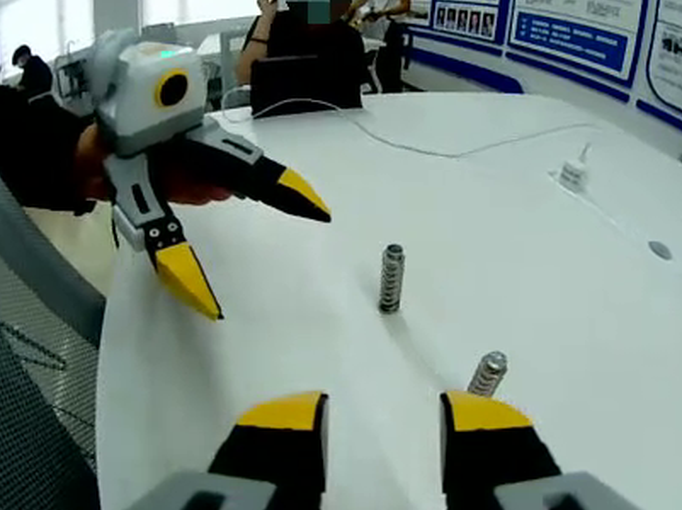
Input: Which is nearer to us in this shot, the spot at pixel (339, 187) or the spot at pixel (201, 420)?
Output: The spot at pixel (201, 420)
Input: Which is nearer to us in this shot, the spot at pixel (220, 386) or the spot at pixel (409, 56)?
Output: The spot at pixel (220, 386)
Input: Which is nearer to us in this shot, the spot at pixel (636, 70) or the spot at pixel (439, 218)?
Output: The spot at pixel (439, 218)
Input: distance from camera to the spot at pixel (352, 145)? Roughly is fine.
Output: 53 centimetres
Input: Straight-line distance, the spot at pixel (409, 56) to the spot at pixel (352, 145)? Roughly is fine.
Output: 240 centimetres
Input: Kindly provide the distance between the spot at pixel (201, 420) and the spot at pixel (439, 218). Roughly is fine.
Output: 30 centimetres
